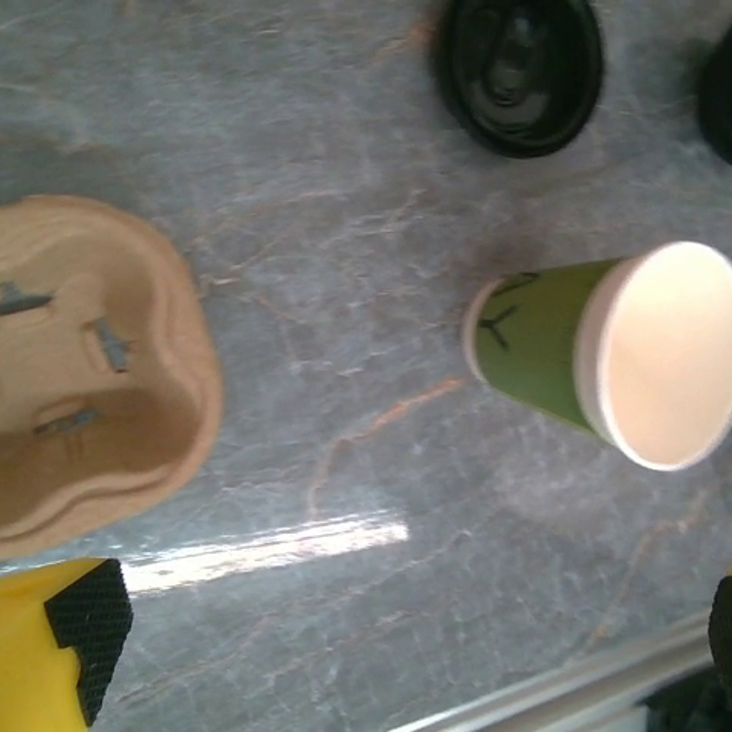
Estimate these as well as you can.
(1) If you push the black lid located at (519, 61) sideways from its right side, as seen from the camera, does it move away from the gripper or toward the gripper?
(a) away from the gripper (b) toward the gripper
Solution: b
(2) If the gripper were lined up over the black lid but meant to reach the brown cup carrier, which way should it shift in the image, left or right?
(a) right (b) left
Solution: b
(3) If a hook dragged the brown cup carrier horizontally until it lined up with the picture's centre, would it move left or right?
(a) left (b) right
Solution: b
